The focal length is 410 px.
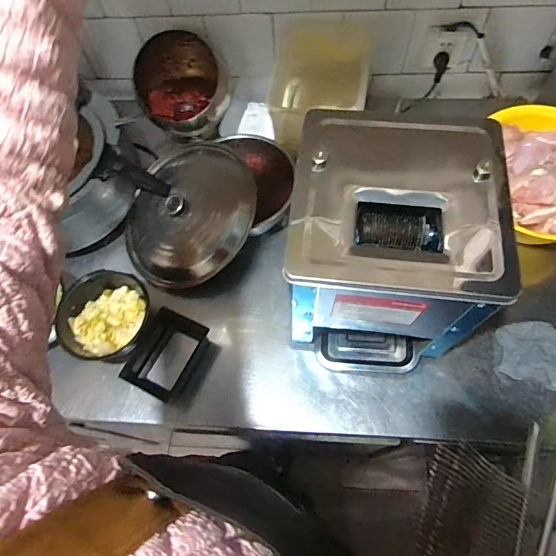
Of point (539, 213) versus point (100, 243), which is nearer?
point (539, 213)

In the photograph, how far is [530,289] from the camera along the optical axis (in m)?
0.86

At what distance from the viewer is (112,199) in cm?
81.7

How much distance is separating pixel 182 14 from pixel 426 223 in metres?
0.72

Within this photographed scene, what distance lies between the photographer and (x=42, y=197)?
28.7 cm

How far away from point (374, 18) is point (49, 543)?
101.6 centimetres

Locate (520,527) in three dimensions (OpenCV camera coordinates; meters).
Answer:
(0.210, 0.216, 0.353)

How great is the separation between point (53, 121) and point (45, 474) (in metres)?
0.21

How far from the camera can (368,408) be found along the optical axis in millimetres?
734

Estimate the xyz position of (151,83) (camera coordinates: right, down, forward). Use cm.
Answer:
(-29.8, -46.0, 96.3)

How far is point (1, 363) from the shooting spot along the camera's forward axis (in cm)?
22.4

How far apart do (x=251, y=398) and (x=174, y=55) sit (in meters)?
0.79

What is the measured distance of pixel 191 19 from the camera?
903 millimetres

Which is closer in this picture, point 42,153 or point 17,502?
point 17,502

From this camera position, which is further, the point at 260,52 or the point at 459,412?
the point at 260,52

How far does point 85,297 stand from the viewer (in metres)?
0.77

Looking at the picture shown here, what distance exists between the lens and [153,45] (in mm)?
914

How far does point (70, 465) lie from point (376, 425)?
23.94 inches

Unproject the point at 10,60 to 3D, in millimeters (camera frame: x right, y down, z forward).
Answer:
(-157, -128, 240)

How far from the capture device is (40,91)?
0.842 ft

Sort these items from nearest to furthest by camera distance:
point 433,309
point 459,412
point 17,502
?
point 17,502 < point 433,309 < point 459,412

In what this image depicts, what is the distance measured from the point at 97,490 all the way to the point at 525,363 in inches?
29.37

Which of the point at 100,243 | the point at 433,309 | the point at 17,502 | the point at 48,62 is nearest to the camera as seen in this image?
the point at 17,502
